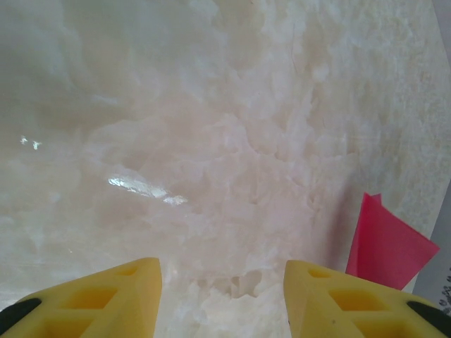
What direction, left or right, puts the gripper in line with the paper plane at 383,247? right
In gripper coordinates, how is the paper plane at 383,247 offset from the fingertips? right 17.2 cm, down 13.0 cm, forward 16.0 cm
